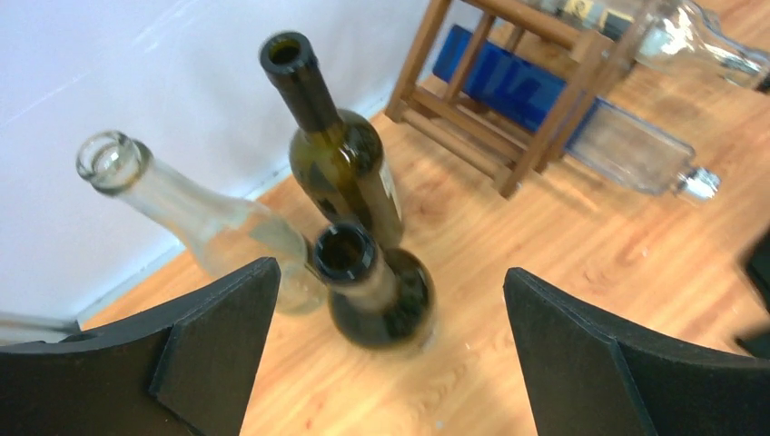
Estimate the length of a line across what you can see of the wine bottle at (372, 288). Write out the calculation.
True size ≈ 6.7 cm
Endpoints: (328, 303), (427, 272)
Size in the image = sqrt((427 - 328)^2 + (303 - 272)^2) = 104 px
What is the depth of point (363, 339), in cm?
24.6
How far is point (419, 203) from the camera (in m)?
0.484
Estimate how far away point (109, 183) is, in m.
0.189
